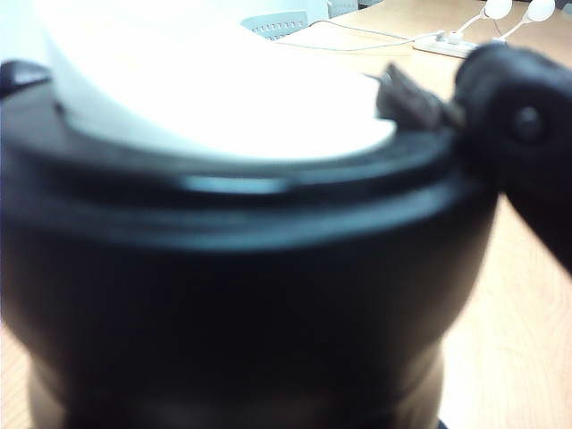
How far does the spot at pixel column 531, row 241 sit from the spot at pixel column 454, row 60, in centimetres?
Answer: 105.1 centimeters
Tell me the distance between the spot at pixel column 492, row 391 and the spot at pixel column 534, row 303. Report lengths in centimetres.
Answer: 11.7 centimeters
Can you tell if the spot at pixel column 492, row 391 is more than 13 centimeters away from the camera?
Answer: yes
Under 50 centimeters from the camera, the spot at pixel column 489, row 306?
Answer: yes
